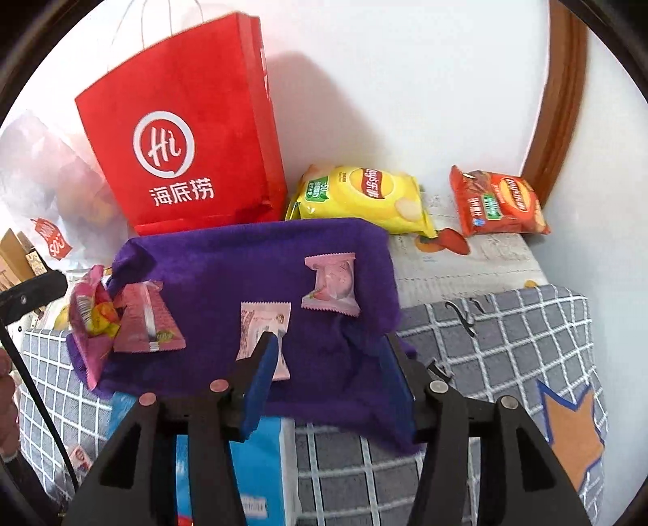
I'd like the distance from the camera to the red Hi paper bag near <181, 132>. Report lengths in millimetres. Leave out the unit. 189
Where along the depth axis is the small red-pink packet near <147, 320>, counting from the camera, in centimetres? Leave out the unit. 19.8
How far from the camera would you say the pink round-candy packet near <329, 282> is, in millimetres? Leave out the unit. 238
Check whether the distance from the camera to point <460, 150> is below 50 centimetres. Yes
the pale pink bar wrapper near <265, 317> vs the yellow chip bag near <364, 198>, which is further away yellow chip bag
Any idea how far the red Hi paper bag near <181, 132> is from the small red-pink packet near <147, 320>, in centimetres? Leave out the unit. 19.3
